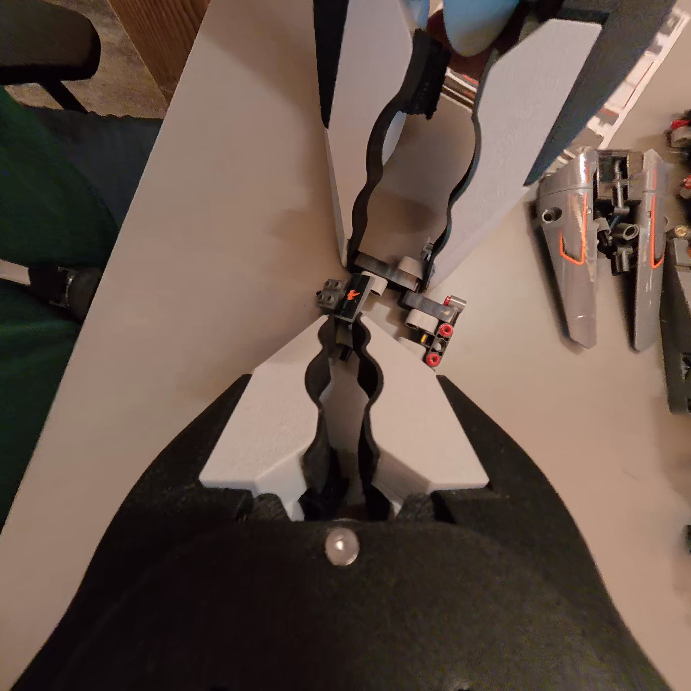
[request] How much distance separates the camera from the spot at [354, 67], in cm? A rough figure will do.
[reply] 10 cm
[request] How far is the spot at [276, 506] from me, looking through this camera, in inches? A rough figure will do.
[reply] 2 in
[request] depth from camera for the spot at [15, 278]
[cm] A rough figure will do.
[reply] 13 cm
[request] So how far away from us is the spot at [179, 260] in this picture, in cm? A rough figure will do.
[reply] 17 cm
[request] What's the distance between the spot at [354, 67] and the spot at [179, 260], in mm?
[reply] 129 mm
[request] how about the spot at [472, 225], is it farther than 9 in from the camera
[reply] no
